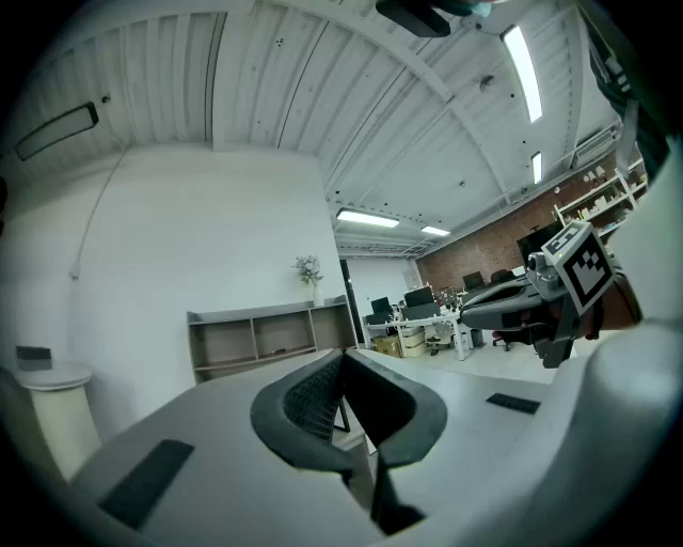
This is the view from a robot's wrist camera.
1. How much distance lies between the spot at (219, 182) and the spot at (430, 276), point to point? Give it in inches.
252.8 inches
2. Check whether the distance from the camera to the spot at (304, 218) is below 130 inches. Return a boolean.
true
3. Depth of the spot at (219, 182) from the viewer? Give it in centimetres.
101.4 centimetres
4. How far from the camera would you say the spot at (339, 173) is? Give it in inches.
83.0 inches
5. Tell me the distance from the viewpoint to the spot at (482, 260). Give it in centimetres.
444.1 centimetres
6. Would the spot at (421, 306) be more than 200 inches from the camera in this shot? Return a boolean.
false
